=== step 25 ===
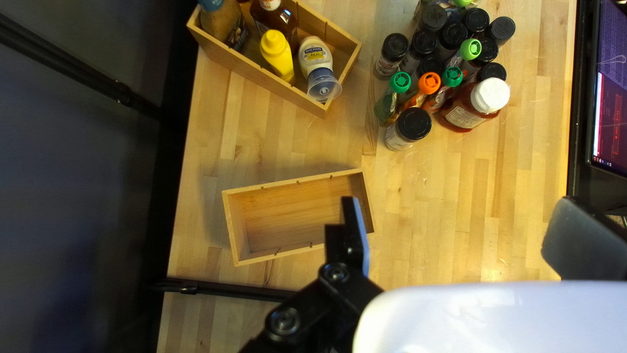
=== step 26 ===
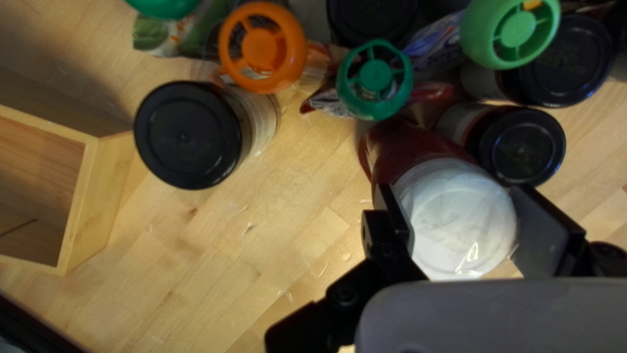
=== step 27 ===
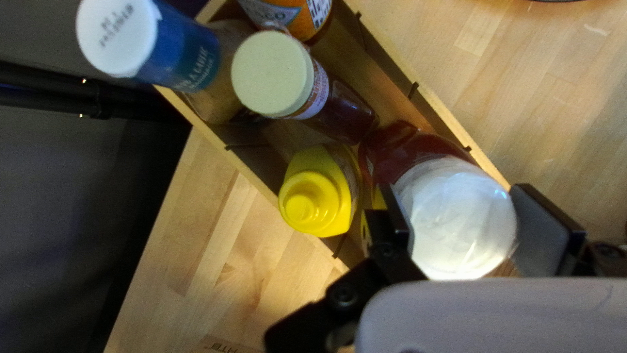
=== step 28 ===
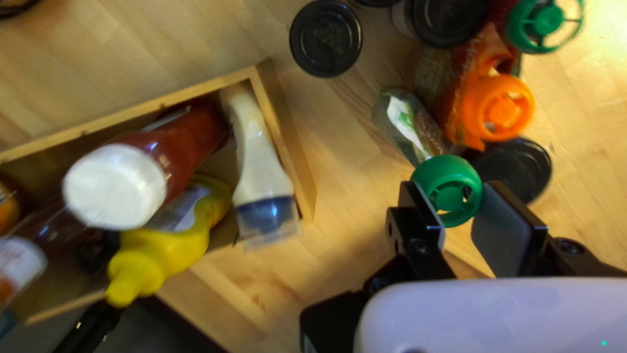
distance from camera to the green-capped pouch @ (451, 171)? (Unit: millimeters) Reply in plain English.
Looking through the camera, the green-capped pouch @ (451, 171) is about 151mm away.

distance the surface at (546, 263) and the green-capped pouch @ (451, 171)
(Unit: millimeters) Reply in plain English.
As the crow flies, the surface at (546, 263) to the green-capped pouch @ (451, 171) is 51mm.

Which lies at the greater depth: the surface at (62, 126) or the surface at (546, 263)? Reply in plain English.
Of the two, the surface at (62, 126) and the surface at (546, 263), the farther is the surface at (62, 126).

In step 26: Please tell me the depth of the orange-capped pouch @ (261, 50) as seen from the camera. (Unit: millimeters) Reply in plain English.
The range from the camera to the orange-capped pouch @ (261, 50) is 123mm.

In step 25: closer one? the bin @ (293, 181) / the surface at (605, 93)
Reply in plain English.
Between the bin @ (293, 181) and the surface at (605, 93), the one closer to the camera is the bin @ (293, 181).

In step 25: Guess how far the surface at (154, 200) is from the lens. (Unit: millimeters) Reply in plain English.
The distance between the camera and the surface at (154, 200) comes out to 865mm.

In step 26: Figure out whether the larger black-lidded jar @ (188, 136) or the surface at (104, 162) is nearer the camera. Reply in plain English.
The nearer to the camera, of the surface at (104, 162) and the larger black-lidded jar @ (188, 136), is the larger black-lidded jar @ (188, 136).

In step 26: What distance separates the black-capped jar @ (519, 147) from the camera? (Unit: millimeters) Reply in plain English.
From where the picture was taken, the black-capped jar @ (519, 147) is about 177mm away.

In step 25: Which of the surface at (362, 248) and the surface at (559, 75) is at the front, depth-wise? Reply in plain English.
Comparing the surface at (362, 248) with the surface at (559, 75), the nearer to the camera is the surface at (362, 248).

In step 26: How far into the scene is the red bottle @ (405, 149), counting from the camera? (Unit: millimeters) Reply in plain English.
The distance between the lens and the red bottle @ (405, 149) is 178mm.

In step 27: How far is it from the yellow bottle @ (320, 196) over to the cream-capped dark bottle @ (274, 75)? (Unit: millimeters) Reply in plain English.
The yellow bottle @ (320, 196) and the cream-capped dark bottle @ (274, 75) are 85mm apart.

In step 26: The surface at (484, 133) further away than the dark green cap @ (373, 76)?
yes

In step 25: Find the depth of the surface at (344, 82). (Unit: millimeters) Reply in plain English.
The scene depth at the surface at (344, 82) is 666mm.

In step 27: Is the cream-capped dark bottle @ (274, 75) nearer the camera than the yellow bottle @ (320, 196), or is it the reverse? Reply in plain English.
Comparing the cream-capped dark bottle @ (274, 75) and the yellow bottle @ (320, 196), the smaller distance from the camera belongs to the cream-capped dark bottle.

